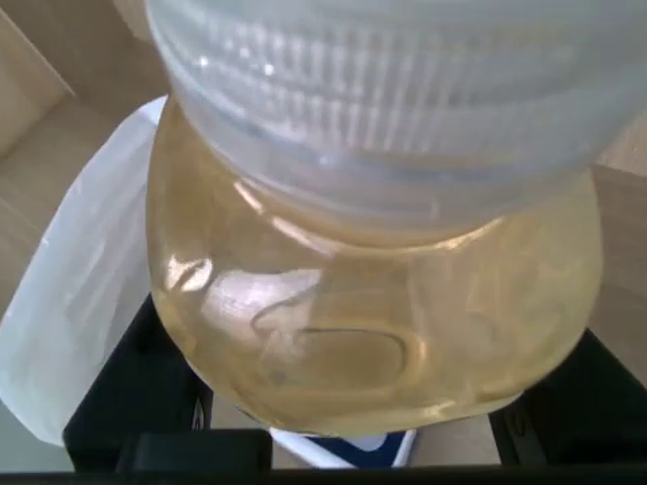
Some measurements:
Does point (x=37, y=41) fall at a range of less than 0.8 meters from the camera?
Yes
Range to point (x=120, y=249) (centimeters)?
46
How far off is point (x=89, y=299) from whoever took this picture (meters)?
0.43
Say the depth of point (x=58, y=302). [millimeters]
395
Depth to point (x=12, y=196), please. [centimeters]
58
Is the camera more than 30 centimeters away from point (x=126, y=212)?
Yes
